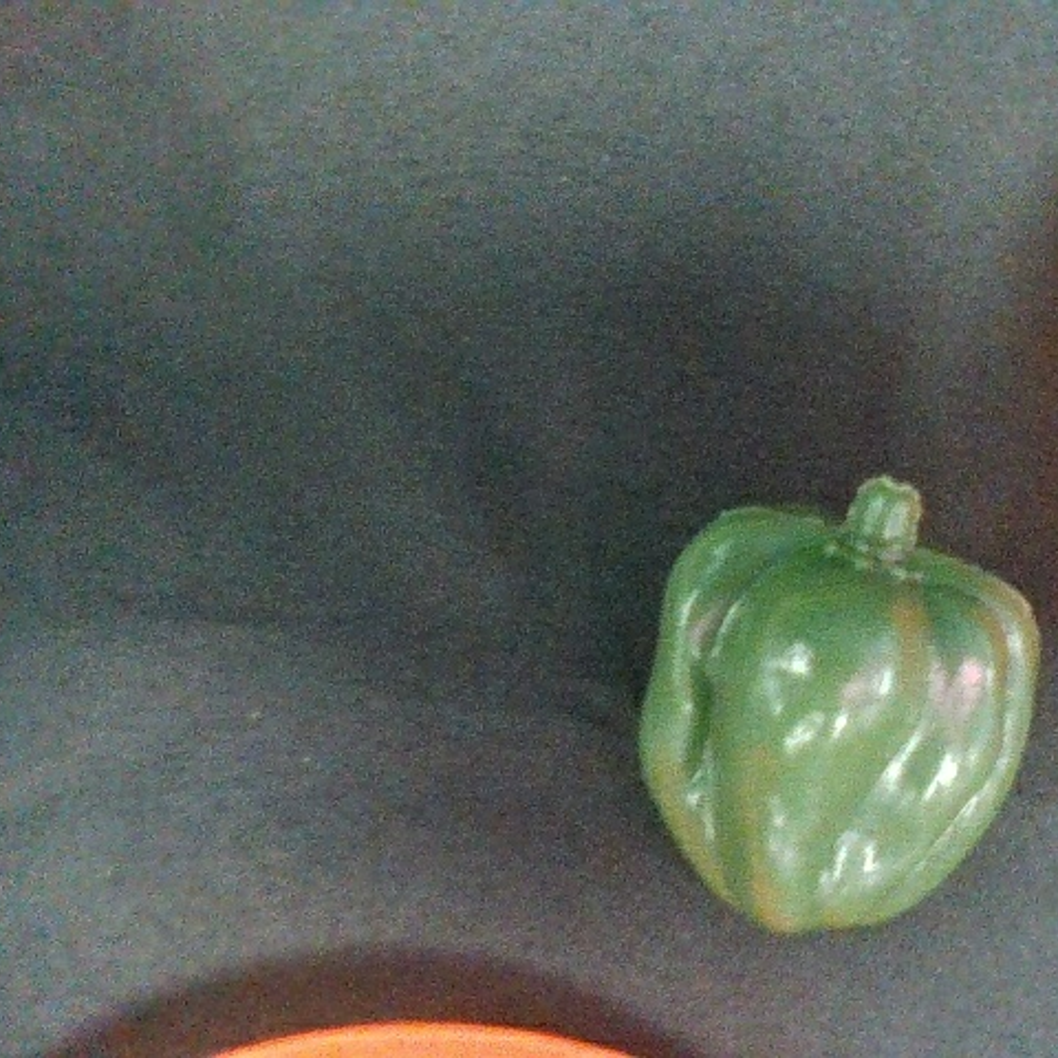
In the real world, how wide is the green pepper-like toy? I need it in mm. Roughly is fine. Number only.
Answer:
57
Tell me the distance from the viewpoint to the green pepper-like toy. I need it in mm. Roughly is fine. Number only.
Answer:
165
